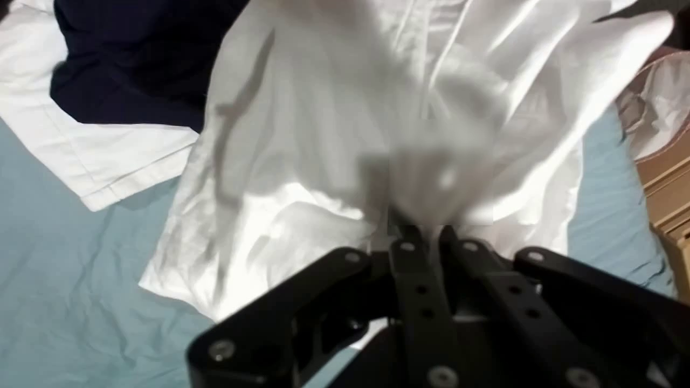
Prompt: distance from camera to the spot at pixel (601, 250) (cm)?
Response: The range from the camera to the spot at pixel (601, 250) is 77.4cm.

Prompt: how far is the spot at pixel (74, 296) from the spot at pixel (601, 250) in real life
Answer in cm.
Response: The estimated distance from the spot at pixel (74, 296) to the spot at pixel (601, 250) is 99.5cm.

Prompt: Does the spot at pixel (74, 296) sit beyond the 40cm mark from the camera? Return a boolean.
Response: true

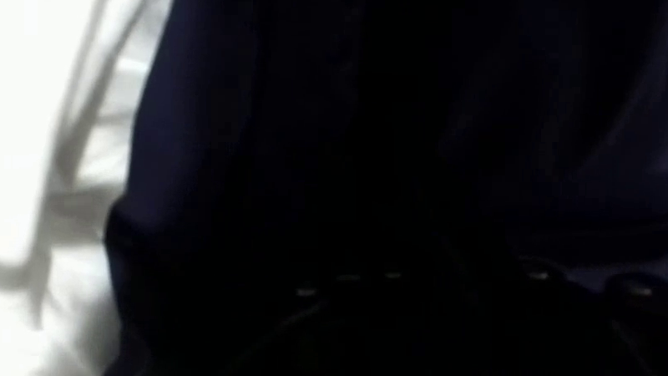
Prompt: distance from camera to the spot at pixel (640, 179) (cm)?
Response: The range from the camera to the spot at pixel (640, 179) is 16.2cm.

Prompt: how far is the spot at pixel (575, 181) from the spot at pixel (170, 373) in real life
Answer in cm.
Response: The estimated distance from the spot at pixel (575, 181) to the spot at pixel (170, 373) is 11.0cm.

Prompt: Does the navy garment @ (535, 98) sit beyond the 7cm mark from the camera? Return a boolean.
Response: true

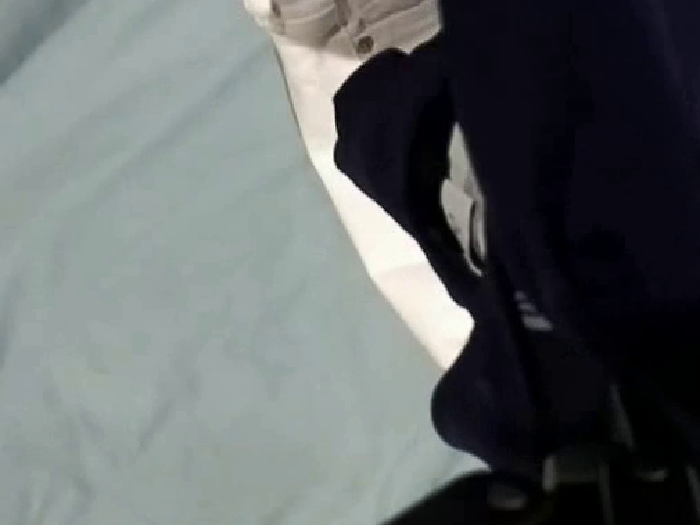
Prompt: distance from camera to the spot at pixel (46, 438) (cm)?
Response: The range from the camera to the spot at pixel (46, 438) is 69.7cm.

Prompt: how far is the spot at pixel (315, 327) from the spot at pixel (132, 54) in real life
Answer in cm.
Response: The estimated distance from the spot at pixel (315, 327) to the spot at pixel (132, 54) is 19.3cm.

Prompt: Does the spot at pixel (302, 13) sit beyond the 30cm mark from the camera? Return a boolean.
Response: true

